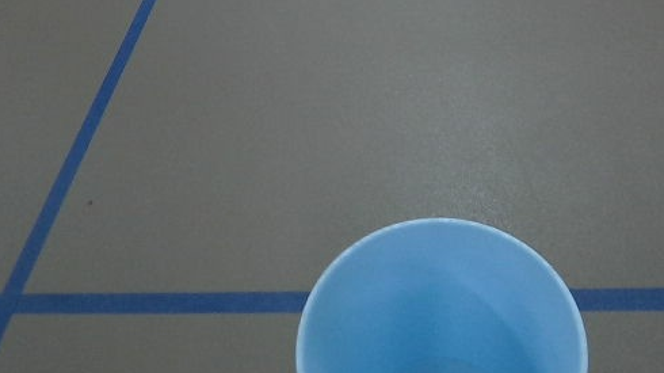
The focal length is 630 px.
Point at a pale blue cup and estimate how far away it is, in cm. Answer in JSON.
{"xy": [442, 358], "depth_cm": 23.7}
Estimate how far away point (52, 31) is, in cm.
42.0
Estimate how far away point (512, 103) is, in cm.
32.6
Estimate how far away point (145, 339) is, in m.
0.265
